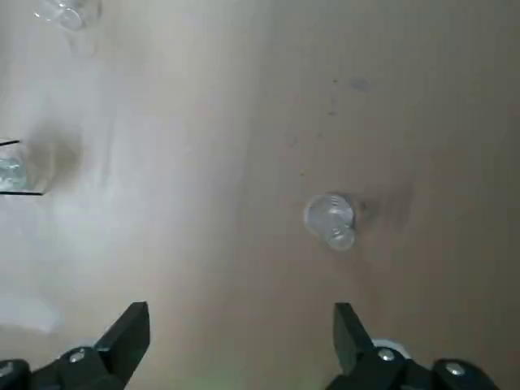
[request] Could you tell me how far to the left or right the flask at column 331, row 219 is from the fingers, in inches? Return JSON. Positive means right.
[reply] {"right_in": 5.3}
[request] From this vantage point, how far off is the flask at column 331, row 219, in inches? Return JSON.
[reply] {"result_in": 22.6}
